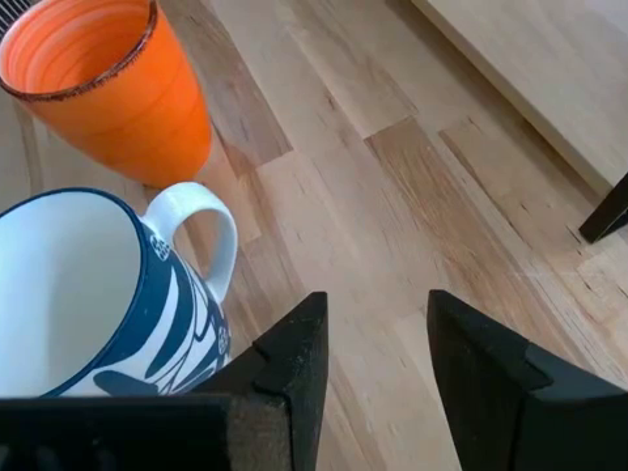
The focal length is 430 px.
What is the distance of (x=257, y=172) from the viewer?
292 mm

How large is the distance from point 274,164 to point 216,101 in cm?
8.1

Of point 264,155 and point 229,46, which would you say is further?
point 229,46

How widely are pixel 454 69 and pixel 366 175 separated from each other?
4.15 inches

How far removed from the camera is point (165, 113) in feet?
0.79

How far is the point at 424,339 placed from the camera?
221 mm

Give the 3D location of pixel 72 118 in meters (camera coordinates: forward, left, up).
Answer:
(0.217, 0.119, 0.058)

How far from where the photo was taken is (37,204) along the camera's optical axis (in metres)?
0.17

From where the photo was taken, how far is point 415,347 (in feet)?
0.72

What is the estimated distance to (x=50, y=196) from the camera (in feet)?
0.57

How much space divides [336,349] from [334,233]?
0.07 m

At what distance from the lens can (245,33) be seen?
358 millimetres

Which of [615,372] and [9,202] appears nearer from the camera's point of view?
[615,372]

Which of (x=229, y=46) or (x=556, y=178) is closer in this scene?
(x=556, y=178)

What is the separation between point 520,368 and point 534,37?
0.784 ft

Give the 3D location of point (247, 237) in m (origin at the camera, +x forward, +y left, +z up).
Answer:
(0.272, 0.041, -0.001)

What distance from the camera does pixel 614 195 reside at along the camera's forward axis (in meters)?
0.19

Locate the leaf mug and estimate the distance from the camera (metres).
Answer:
(46, 308), 0.187 metres
